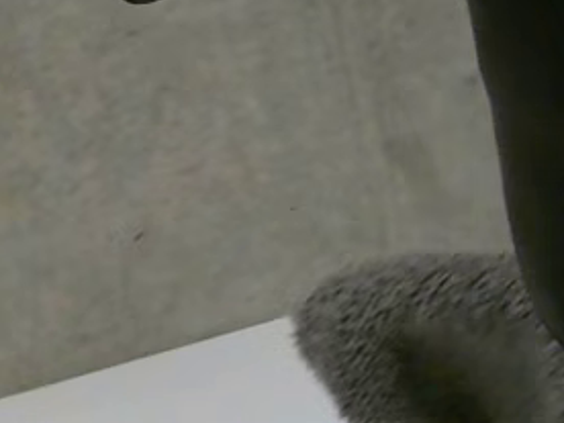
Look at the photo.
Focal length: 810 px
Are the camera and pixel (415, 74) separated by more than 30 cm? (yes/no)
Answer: yes
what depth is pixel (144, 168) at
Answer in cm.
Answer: 64.7 cm
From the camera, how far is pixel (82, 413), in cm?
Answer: 56.9 cm
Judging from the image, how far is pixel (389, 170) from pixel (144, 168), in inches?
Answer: 8.2 in
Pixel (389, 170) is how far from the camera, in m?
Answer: 0.704 m
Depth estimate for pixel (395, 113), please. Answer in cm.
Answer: 69.9 cm
